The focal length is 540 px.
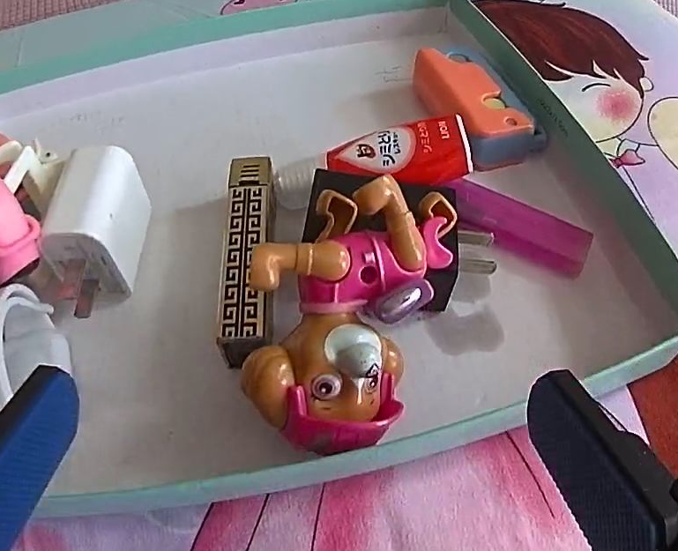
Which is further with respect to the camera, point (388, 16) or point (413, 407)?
point (388, 16)

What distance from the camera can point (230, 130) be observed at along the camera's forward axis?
0.245m

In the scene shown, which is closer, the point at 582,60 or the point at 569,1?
the point at 582,60

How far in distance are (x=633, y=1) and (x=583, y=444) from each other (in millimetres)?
379

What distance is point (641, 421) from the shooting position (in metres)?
0.159

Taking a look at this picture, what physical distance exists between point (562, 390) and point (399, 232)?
66mm

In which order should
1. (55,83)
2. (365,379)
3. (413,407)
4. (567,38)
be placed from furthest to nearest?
(567,38) > (55,83) > (413,407) > (365,379)

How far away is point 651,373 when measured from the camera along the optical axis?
0.168 meters

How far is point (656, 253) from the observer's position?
0.560 feet

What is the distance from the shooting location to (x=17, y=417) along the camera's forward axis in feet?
0.274

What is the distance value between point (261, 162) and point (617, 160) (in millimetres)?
161

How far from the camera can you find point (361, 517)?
150 mm

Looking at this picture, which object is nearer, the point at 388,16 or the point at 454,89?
the point at 454,89

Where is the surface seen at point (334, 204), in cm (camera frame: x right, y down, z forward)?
(-0.1, -2.1, 16.0)

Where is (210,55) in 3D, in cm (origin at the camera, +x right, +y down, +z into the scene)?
(-6.9, -11.8, 27.0)

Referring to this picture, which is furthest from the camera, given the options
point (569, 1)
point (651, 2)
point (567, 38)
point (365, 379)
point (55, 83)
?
point (651, 2)

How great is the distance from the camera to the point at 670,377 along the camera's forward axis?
0.166 m

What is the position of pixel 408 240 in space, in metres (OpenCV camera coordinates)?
(0.019, -0.009, 0.147)

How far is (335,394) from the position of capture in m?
0.140

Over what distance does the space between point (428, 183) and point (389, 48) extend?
0.443 feet

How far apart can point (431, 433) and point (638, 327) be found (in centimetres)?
9.9

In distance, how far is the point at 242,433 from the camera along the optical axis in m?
0.164
